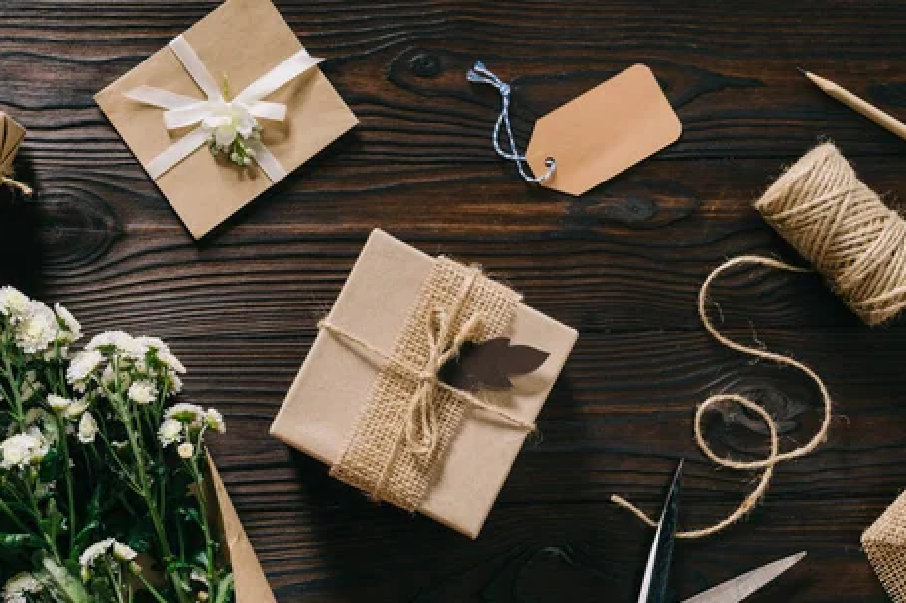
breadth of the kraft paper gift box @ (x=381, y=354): 14 centimeters.
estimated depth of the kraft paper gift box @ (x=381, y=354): 82 centimeters.
